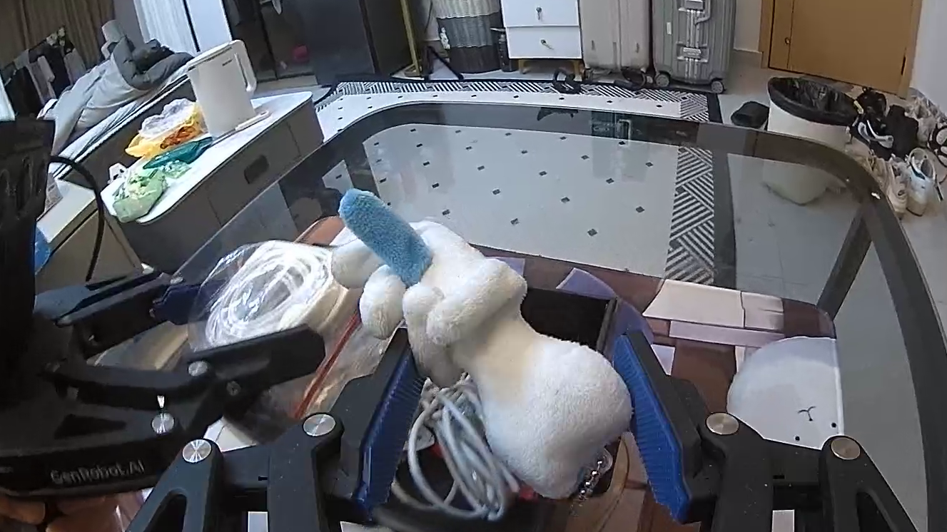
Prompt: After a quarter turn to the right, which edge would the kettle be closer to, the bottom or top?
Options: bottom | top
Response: top

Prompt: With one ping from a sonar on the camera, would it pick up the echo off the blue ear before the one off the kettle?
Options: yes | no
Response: yes

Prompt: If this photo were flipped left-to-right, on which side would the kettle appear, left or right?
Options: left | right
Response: right

